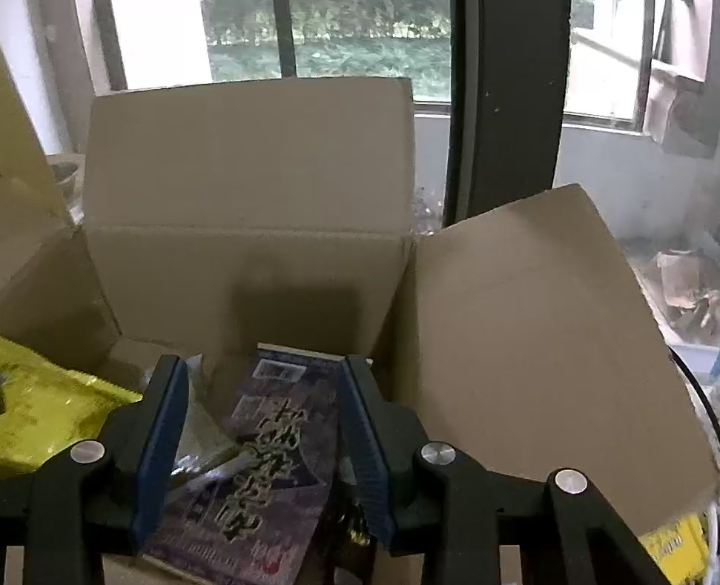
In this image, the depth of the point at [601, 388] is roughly 157 millimetres.
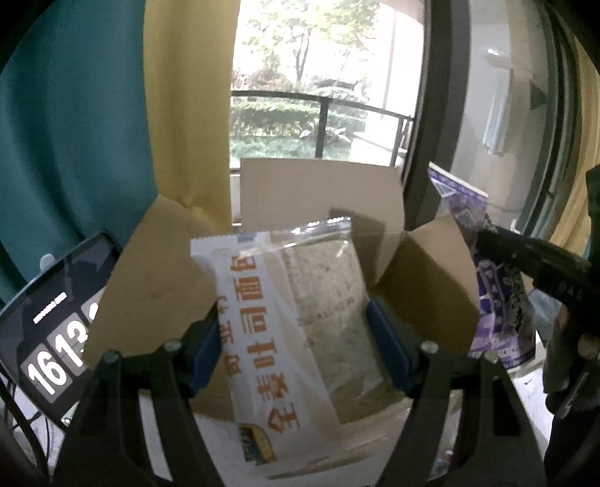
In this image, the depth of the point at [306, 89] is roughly 1413 millimetres.
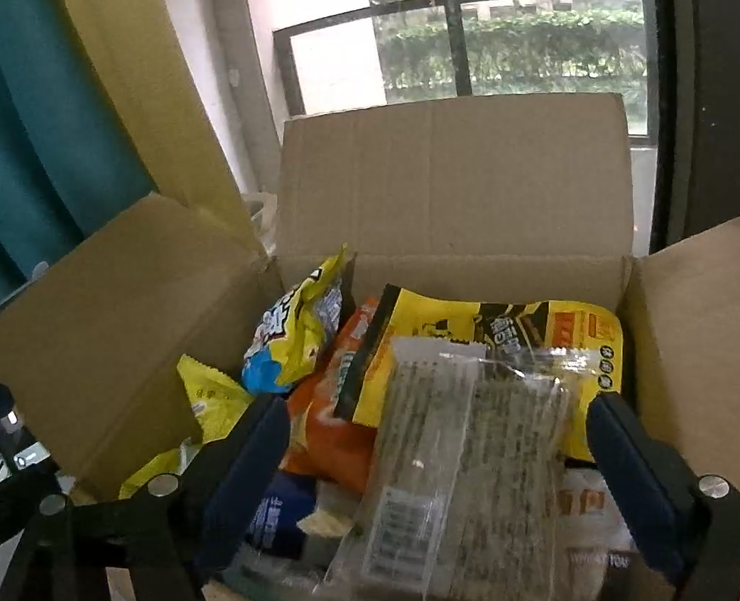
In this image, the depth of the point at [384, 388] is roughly 225 millimetres.
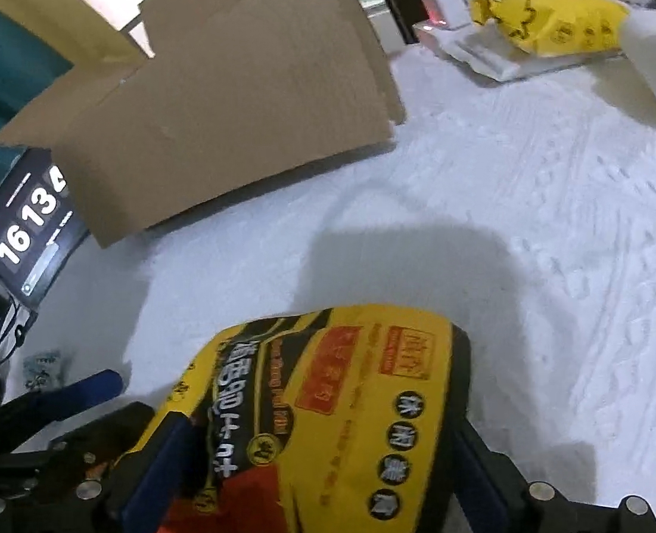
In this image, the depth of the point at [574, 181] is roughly 148 millimetres.
